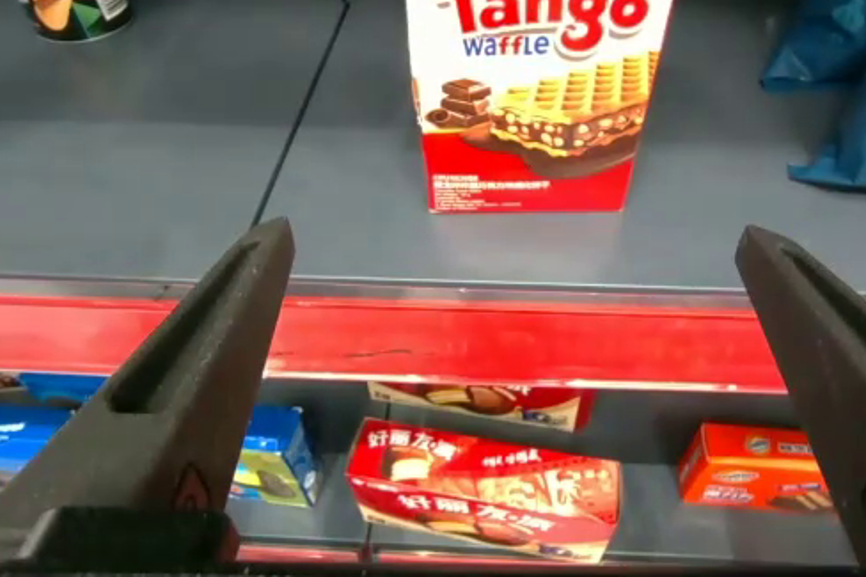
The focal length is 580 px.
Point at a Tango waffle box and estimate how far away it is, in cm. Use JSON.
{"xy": [538, 11], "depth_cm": 21.7}
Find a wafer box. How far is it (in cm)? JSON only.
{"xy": [751, 469], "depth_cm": 52.3}
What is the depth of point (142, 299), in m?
0.259
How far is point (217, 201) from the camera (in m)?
0.293
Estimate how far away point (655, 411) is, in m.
0.647
